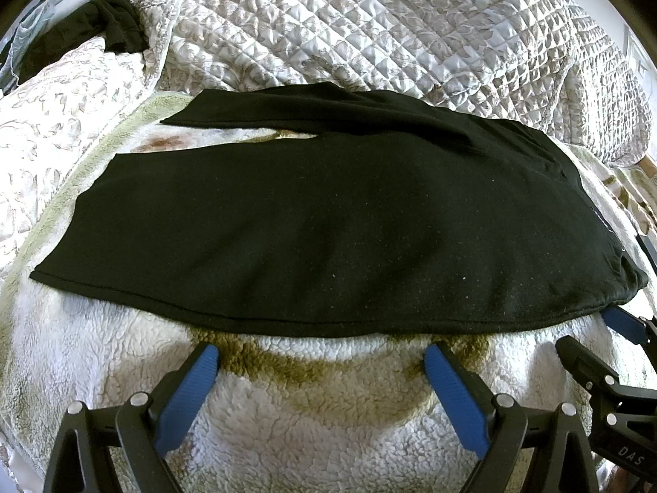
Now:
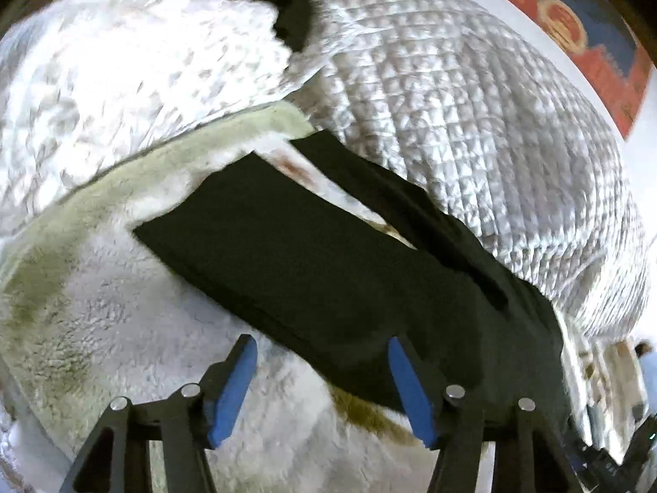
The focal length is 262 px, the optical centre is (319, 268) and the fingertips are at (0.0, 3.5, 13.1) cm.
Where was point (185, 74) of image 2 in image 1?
[40, 142]
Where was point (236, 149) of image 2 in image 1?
[105, 162]
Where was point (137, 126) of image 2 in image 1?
[24, 203]
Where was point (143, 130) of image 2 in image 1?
[31, 202]
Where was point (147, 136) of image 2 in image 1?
[39, 204]
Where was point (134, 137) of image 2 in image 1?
[28, 212]
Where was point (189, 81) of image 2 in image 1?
[47, 144]
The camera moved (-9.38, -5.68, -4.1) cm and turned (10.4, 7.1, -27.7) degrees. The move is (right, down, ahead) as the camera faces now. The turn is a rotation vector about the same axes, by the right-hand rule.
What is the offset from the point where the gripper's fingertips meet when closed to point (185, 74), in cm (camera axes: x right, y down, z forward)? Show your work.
Same point in image 1: (40, 142)
Lens distortion: too large to triangulate
Depth by eye ≈ 16.5 cm
Right of the camera ≈ -12.2 cm
Down from the camera ≈ -17.6 cm
Offset = (right, down, depth) − fingertips = (-12.2, -17.6, 16.5) − (0.0, 3.5, 13.1) = (-12.2, -21.1, 3.4) cm
Is that point where the fingertips would close? no
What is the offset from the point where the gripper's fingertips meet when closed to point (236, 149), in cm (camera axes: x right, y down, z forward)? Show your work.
Same point in image 1: (105, 162)
Lens distortion: too large to triangulate
Depth by eye ≈ 22.8 cm
Right of the camera ≈ -8.1 cm
Down from the camera ≈ -11.6 cm
Offset = (right, down, depth) − fingertips = (-8.1, -11.6, 22.8) − (0.0, 3.5, 13.1) = (-8.1, -15.1, 9.7) cm
Is that point where the fingertips would close? no
